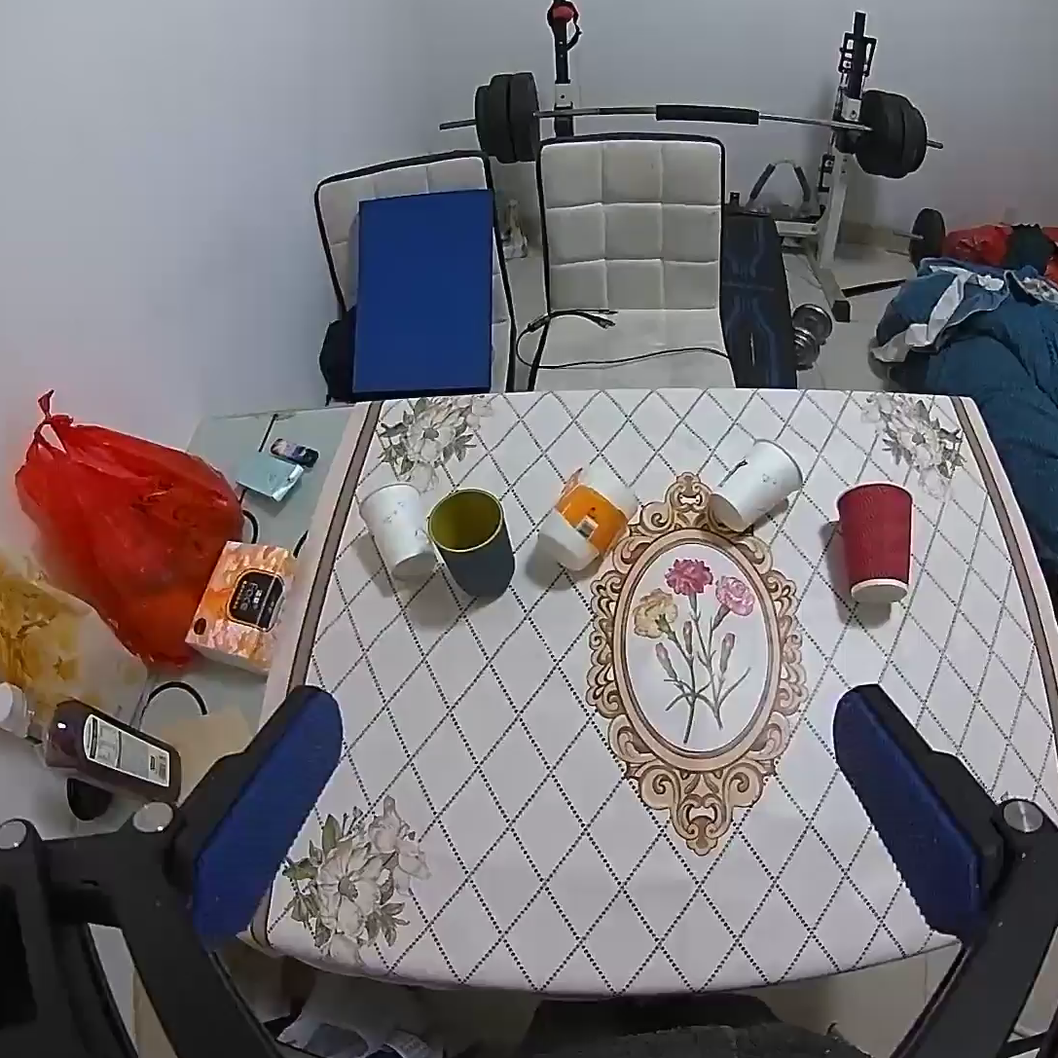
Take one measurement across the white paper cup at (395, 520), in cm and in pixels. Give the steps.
Real size ~ 10.7 cm
Edge pixels: (384, 486), (417, 582)
Size in the image = sqrt((417 - 384)**2 + (582 - 486)**2) = 102 px
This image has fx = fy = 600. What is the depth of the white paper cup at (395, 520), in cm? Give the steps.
Depth = focal length * real size / size in the image = 600 * 10.7 / 102 = 62.9 cm
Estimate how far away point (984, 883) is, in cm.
5.5
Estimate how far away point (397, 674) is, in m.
0.562
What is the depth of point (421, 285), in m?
1.122
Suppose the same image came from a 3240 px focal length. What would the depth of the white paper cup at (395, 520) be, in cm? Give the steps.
Depth = focal length * real size / size in the image = 3240 * 10.7 / 102 = 339.9 cm
